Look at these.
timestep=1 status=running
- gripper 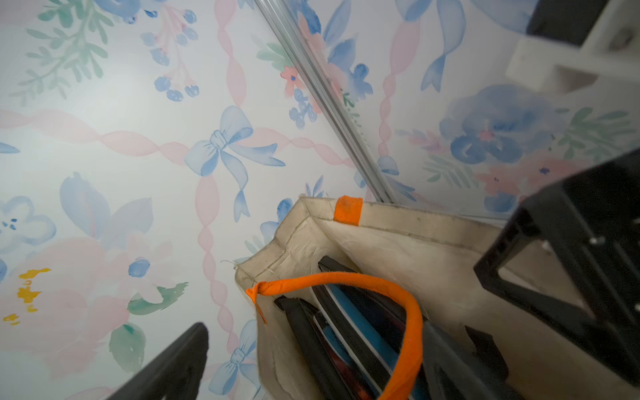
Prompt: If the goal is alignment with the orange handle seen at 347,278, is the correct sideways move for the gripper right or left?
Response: Right.

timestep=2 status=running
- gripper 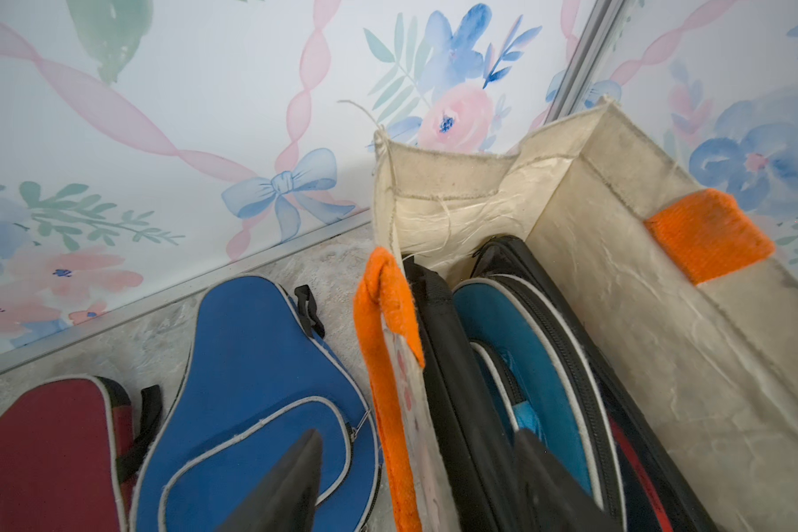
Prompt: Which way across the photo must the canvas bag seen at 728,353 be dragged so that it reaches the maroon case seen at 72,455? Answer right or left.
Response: Left.

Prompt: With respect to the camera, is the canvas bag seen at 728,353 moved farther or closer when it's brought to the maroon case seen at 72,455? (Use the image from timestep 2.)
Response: Farther.

